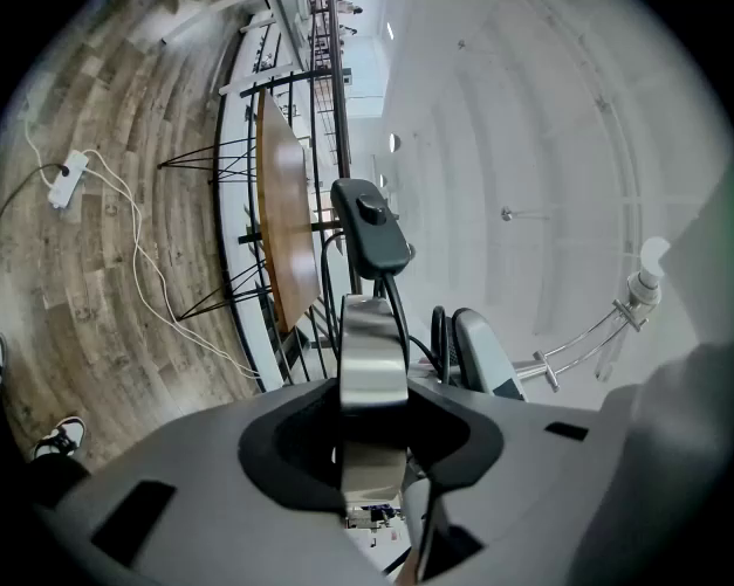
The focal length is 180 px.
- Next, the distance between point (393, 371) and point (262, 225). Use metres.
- 0.638 metres
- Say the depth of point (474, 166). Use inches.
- 117.7 inches
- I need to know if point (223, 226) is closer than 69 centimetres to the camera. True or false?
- false
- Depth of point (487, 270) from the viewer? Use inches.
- 129.2 inches
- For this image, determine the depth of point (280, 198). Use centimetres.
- 64.2 centimetres
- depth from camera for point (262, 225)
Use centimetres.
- 53.3 centimetres
